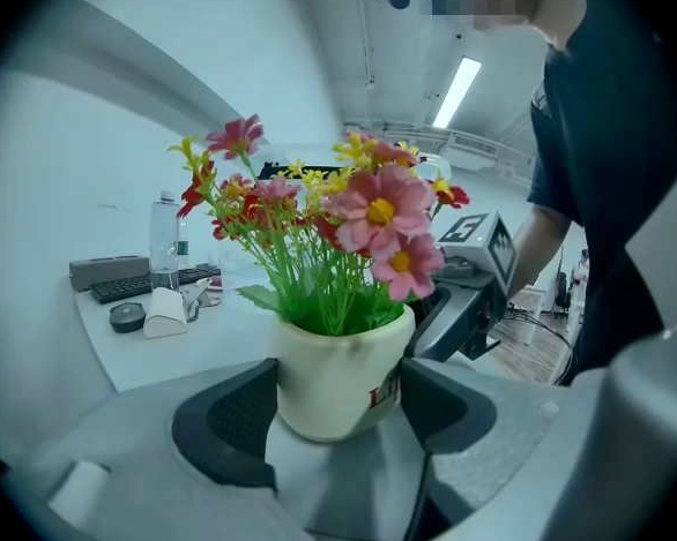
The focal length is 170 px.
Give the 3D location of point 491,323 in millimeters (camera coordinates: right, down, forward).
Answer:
(150, 52, 133)

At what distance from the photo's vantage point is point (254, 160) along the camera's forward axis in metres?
0.251

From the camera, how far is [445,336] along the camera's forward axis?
0.340 feet

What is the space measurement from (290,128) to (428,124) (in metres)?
2.550

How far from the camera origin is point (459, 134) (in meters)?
2.118

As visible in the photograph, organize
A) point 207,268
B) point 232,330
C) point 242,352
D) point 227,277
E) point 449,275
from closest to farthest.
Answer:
point 449,275 → point 242,352 → point 232,330 → point 227,277 → point 207,268

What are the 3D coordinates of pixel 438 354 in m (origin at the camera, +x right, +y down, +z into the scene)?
(0.069, 0.058, 0.103)

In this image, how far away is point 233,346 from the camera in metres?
0.205

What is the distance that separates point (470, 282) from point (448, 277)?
0.029m

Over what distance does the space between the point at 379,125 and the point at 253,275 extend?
3275 millimetres

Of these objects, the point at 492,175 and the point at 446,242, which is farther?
the point at 492,175

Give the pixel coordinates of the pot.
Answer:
(337, 375)

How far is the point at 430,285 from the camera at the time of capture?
6.8 cm

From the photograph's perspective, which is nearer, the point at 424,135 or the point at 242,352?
the point at 242,352

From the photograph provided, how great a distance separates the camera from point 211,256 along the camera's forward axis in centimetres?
75.2

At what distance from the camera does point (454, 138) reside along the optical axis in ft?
7.259

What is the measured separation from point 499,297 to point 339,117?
10.356ft

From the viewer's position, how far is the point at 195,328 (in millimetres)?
225
